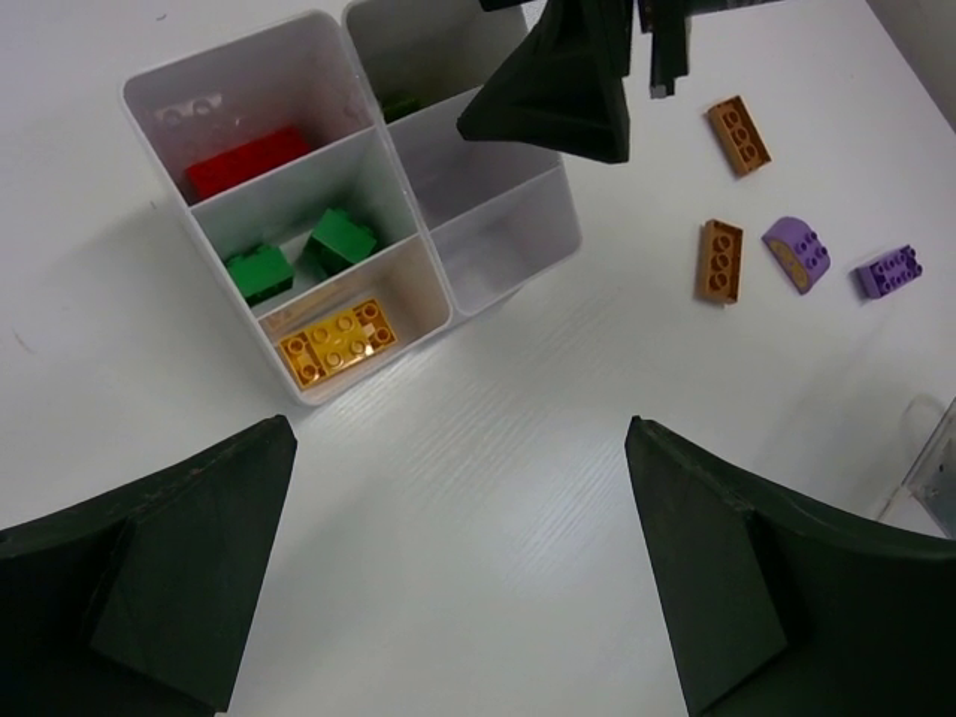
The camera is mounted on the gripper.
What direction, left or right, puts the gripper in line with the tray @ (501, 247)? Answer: Right.
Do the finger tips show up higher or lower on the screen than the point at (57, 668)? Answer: Higher.
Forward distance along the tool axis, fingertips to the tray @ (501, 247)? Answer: Approximately 24 cm.
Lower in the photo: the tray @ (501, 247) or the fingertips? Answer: The fingertips.
